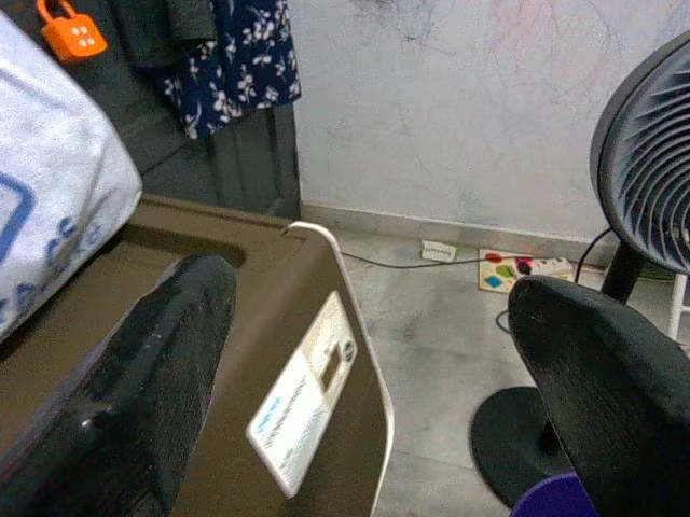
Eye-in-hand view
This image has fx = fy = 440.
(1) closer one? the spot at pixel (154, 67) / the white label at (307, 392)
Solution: the white label at (307, 392)
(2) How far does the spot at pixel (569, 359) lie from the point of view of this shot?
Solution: approximately 7.9 centimeters
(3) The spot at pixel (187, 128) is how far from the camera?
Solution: approximately 79.9 centimeters
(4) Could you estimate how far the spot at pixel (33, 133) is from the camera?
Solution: approximately 21.4 centimeters
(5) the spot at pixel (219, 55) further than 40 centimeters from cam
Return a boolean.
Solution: true
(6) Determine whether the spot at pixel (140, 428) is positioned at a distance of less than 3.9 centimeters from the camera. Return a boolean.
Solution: false
